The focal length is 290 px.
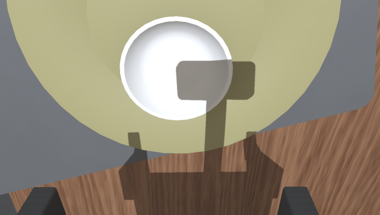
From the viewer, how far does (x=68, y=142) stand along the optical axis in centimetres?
26.4

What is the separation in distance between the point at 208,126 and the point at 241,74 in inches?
2.03

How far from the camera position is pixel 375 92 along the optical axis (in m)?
0.241

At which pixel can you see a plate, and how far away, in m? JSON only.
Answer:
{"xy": [101, 31], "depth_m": 0.206}

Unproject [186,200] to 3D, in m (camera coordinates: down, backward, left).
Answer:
(0.100, -0.307, 0.004)

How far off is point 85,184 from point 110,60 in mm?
146

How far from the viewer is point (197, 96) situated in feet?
0.736

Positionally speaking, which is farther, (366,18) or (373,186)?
(373,186)

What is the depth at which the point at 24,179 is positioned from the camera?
287mm

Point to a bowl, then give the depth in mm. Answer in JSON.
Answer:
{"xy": [176, 68], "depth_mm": 215}

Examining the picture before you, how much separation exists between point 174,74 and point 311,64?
10.1 cm

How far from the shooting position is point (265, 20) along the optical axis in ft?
0.668

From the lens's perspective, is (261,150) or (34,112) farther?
(261,150)

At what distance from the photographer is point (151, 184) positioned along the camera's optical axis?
0.294 m

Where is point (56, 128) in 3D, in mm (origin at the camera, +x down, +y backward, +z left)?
(19, -255, 119)

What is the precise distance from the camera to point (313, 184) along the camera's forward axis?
0.298m

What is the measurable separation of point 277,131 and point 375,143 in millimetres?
97

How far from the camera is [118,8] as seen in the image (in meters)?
0.198

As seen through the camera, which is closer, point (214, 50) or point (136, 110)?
point (214, 50)
